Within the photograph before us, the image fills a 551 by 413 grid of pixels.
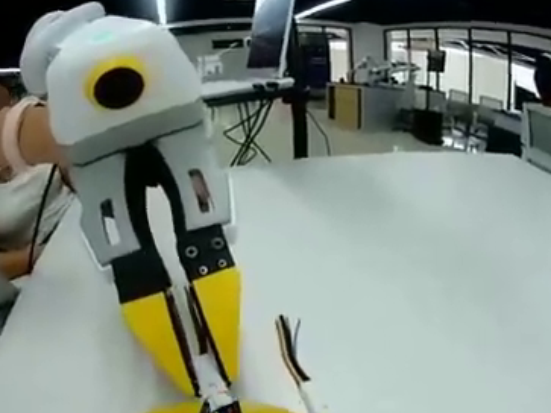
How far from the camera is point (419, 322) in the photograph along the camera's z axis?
221 mm

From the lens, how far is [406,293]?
253 millimetres

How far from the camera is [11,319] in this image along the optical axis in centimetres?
20.8

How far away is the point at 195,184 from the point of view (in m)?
0.153

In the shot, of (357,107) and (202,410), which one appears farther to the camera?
(357,107)

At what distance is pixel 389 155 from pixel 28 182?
2.841 feet

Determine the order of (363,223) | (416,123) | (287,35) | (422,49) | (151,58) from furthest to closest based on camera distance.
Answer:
(422,49) > (416,123) > (287,35) > (363,223) > (151,58)

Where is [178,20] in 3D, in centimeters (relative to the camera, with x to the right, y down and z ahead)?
(-165.4, -373.2, 529.0)

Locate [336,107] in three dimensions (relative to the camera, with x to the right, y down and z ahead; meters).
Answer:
(1.074, -1.706, 5.225)

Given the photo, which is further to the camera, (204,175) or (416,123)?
(416,123)

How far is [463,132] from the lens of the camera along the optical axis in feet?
15.095

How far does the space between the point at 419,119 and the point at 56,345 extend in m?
5.152

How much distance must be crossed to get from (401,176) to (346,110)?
4.842 m

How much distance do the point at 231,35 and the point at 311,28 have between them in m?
1.615

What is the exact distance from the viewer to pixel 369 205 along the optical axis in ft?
1.373

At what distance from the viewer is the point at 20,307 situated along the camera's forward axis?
0.226m

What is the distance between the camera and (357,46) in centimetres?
594.5

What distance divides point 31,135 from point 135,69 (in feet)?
0.500

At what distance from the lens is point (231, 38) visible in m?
5.627

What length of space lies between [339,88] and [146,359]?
5.416 meters

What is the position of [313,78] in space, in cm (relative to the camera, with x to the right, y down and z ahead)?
(79.7, -245.1, 573.9)

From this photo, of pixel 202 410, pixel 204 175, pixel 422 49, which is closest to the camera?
pixel 202 410
